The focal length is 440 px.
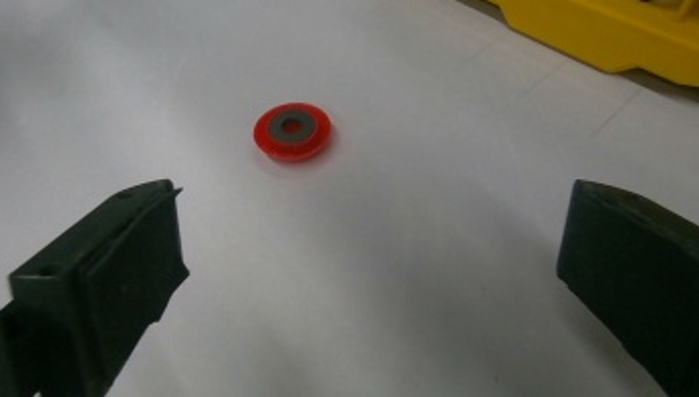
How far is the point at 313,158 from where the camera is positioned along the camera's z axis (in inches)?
6.43

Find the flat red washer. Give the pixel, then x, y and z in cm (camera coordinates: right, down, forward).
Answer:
(293, 131), at (-2.1, -2.5, 16.5)

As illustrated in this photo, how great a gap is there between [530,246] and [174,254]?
0.11 m

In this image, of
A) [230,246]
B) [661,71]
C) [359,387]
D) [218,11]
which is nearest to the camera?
[359,387]

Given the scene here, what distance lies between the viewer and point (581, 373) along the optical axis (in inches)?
4.61

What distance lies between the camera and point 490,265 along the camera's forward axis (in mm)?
136

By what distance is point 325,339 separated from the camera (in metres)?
0.12

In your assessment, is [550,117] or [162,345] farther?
[550,117]

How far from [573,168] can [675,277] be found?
9.2 cm

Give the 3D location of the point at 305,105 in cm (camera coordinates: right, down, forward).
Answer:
(-1.7, -3.6, 17.0)

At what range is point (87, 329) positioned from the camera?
0.06m

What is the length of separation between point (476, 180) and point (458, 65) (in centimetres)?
6.4

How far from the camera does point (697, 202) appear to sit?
14.7cm

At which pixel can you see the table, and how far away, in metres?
[59,69], 0.201 metres

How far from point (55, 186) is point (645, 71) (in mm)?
240

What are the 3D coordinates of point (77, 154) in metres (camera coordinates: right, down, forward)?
(-0.108, -0.018, 0.168)

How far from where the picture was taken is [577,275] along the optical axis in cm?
9.5

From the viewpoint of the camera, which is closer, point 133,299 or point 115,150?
point 133,299

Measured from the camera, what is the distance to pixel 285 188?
0.510 ft
